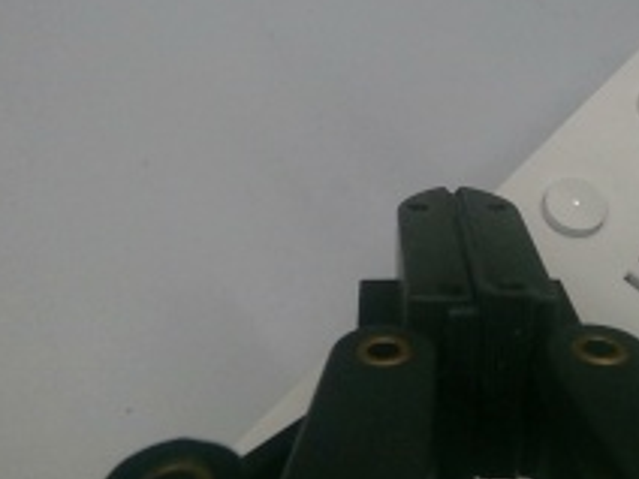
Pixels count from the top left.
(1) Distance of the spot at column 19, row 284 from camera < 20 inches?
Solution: Yes.
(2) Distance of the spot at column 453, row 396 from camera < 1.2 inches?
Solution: No.
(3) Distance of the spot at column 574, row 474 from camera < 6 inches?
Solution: Yes.
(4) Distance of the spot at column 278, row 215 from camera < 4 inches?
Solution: No.
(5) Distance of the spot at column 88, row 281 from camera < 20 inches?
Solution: Yes.
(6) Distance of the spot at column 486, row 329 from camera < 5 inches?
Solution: Yes.
